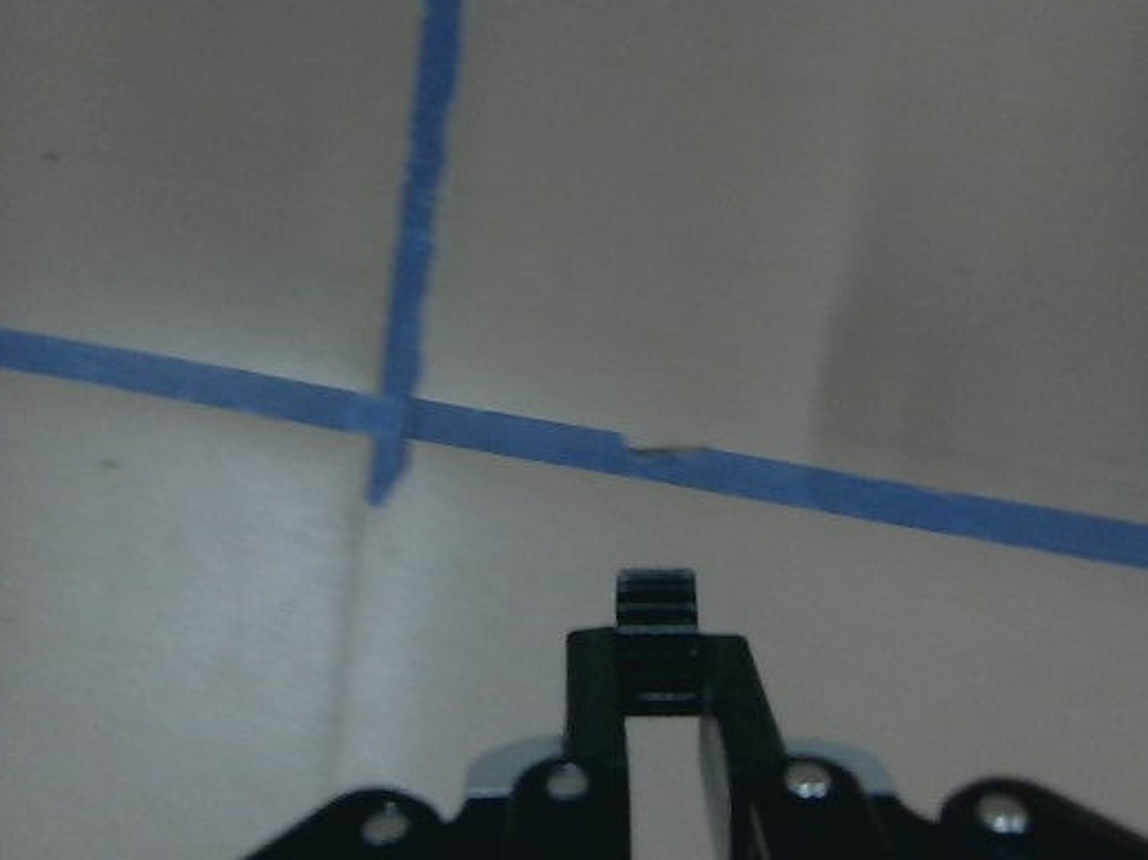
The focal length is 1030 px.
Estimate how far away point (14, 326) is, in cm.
25.8
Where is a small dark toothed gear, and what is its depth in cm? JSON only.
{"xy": [657, 595], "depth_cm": 16.0}
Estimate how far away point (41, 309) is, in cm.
25.7
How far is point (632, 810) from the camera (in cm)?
25.1
